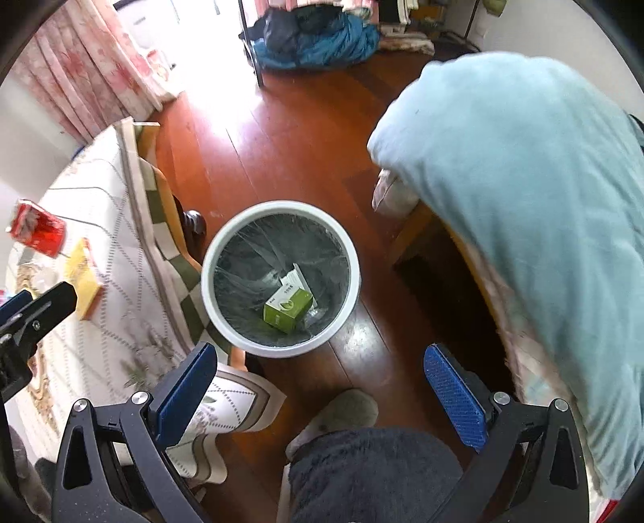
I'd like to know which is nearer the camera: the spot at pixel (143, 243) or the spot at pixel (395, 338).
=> The spot at pixel (143, 243) is nearer.
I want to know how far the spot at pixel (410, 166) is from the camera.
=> Depth: 200 mm.
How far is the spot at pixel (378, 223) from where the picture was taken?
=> About 682 mm.
